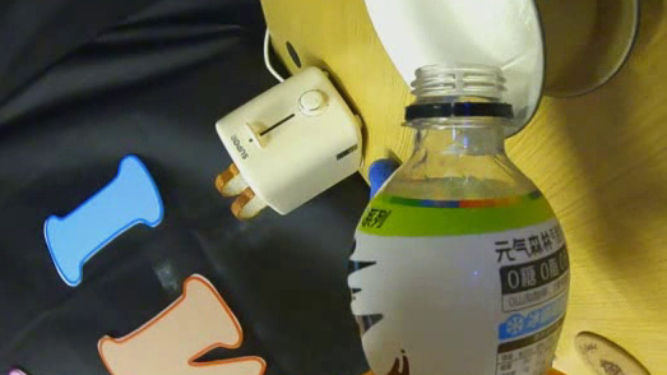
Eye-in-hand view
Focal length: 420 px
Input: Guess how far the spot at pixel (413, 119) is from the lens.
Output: 9.9 centimeters or so.
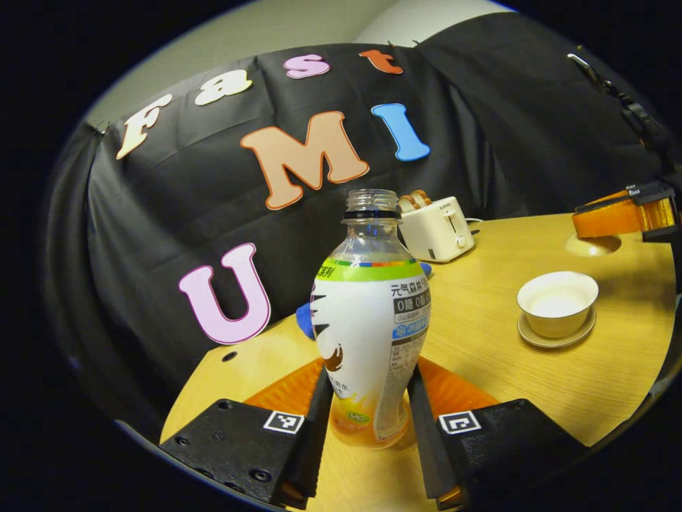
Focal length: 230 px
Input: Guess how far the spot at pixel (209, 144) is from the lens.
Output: 60.3 centimeters or so.
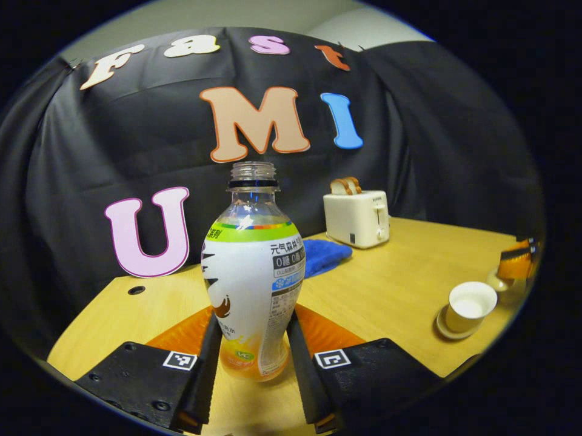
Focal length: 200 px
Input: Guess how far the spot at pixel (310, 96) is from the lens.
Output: 67.8 centimeters or so.
